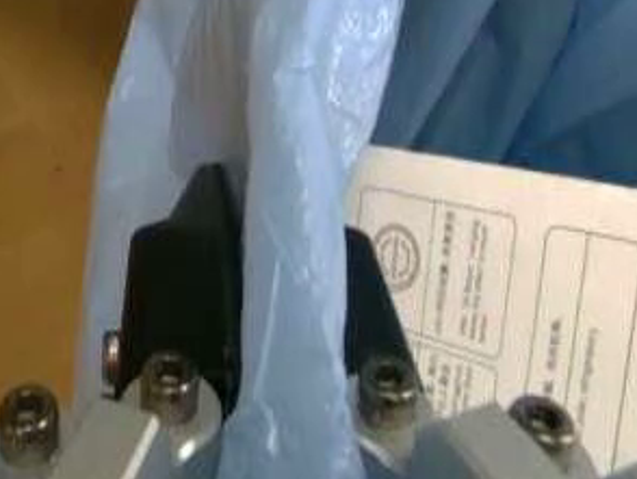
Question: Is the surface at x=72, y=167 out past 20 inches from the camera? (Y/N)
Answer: Y

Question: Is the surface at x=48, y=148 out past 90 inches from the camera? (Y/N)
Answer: N

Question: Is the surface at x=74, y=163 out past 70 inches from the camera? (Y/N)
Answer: N

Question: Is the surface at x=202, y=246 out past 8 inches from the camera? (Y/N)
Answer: N

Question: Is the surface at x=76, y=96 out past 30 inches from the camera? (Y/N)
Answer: Y

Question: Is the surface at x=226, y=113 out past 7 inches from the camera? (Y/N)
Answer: N

